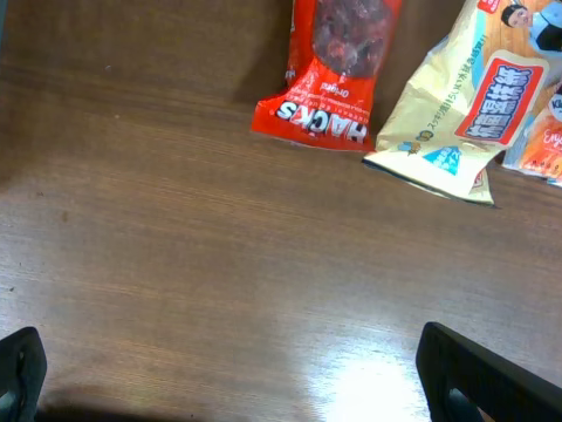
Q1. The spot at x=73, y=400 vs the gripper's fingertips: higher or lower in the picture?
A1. Lower.

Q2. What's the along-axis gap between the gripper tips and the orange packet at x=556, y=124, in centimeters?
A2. 28.5 cm.

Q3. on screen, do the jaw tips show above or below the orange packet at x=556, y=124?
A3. Below.

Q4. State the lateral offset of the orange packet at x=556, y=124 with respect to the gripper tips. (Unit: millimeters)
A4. 304 mm right.

